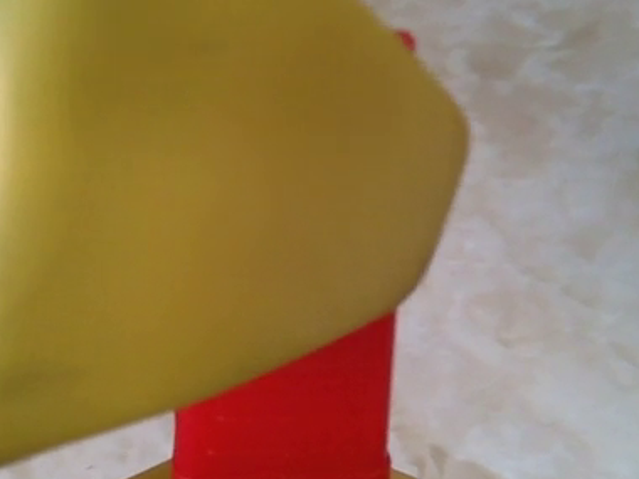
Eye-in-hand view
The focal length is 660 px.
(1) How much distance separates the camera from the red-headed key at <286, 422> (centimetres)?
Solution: 5.9 cm
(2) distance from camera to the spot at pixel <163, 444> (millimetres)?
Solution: 374 mm
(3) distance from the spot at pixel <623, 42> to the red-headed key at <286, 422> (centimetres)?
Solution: 45.7 cm
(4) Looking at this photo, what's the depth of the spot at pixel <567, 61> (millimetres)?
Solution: 446 mm
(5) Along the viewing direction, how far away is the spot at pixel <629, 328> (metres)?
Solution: 0.353 m
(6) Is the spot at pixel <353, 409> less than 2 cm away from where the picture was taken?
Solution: no
